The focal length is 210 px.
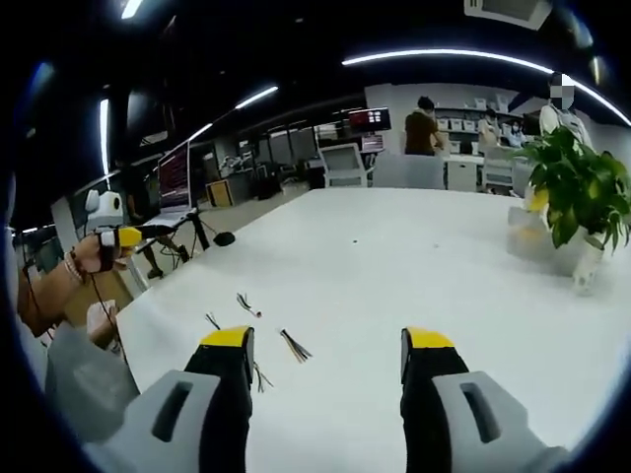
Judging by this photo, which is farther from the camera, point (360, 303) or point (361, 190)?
point (361, 190)

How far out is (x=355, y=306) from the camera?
0.337 metres

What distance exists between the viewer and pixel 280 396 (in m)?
0.203

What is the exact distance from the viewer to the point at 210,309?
14.66 inches

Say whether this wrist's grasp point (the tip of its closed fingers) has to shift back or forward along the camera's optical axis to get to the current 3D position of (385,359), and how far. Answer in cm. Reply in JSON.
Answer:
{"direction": "forward", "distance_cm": 10.6}

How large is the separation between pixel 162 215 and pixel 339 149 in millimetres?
1815

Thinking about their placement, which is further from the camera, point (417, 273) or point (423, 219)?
point (423, 219)

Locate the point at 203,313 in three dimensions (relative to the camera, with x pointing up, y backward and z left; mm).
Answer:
(-156, -363, 249)

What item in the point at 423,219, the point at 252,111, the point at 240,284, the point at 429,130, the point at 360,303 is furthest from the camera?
the point at 252,111

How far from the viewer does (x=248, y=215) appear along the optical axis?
380.1 cm

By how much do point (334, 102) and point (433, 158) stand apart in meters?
4.897

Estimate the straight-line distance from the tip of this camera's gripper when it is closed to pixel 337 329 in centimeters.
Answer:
18.9

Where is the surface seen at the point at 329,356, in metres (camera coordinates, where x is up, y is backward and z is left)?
(-0.161, -0.255, -0.009)

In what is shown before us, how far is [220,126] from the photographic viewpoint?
4840 millimetres

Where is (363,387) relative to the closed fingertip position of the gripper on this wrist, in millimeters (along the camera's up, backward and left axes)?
(-124, -74, -37)

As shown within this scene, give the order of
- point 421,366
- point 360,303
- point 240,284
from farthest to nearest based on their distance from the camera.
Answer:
point 240,284, point 360,303, point 421,366

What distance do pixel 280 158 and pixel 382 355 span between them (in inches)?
220.96

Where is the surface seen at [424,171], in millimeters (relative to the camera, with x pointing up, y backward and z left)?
(385, -1048, -580)

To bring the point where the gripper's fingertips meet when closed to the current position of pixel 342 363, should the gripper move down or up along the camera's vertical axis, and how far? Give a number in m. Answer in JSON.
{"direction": "down", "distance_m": 0.110}

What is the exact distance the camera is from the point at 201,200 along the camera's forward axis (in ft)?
16.755

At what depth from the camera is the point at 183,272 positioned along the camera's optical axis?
538mm

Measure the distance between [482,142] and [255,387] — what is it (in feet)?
14.785

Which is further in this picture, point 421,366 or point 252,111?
point 252,111

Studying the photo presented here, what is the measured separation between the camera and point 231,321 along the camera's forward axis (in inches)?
13.30

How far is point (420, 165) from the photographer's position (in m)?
1.052

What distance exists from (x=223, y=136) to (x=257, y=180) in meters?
1.844

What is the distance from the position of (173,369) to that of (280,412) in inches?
8.23
